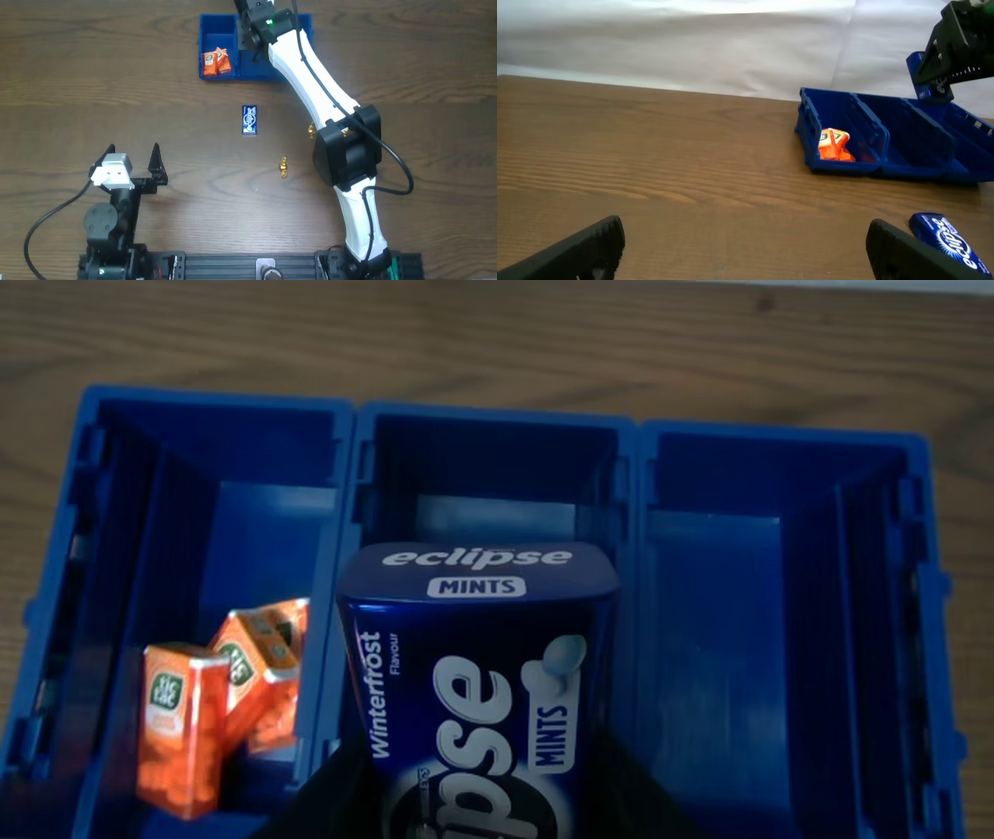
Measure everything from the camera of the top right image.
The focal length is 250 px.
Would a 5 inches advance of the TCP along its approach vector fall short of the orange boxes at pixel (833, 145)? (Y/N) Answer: Y
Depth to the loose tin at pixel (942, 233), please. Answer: 11.1 inches
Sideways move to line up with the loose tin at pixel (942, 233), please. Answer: right: 8.6 inches
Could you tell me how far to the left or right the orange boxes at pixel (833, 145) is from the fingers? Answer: right: 4.9 inches
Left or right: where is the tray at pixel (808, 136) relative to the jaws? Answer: right
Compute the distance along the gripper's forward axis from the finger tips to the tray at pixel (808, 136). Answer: 11.7 inches
